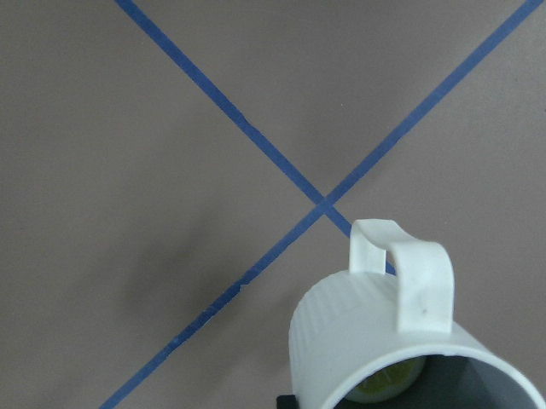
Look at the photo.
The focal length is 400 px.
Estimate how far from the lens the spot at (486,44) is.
The spot at (486,44) sits about 12.5 inches away.
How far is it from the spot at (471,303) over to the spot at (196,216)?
It comes to 10.2 inches.
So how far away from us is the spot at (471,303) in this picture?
Estimated at 14.2 inches.
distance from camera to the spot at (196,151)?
Maybe 13.1 inches.
